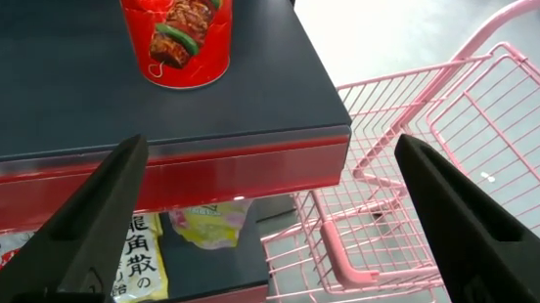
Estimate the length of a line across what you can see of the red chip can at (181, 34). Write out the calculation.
Real size ≈ 6.4 cm
Endpoints: (130, 34), (230, 34)
Apparent size = 230 − 130 = 100 px
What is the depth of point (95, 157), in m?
0.19
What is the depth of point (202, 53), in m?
0.21
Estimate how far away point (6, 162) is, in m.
0.18
